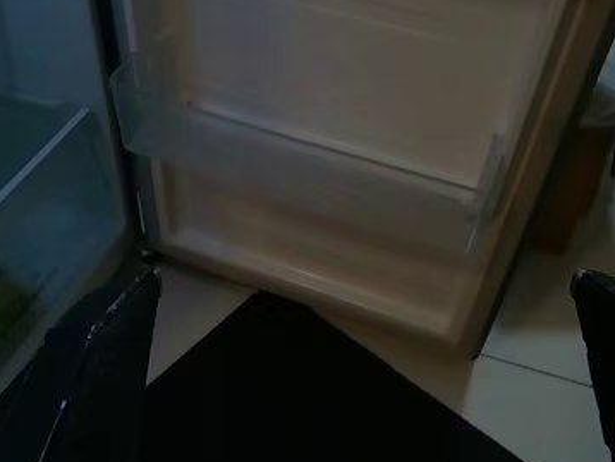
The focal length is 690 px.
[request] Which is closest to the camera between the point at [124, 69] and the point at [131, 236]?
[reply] The point at [124, 69] is closest.
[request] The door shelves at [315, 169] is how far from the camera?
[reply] The door shelves at [315, 169] sits about 78.1 cm away.
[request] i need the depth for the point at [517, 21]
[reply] Looks like 61.3 cm.
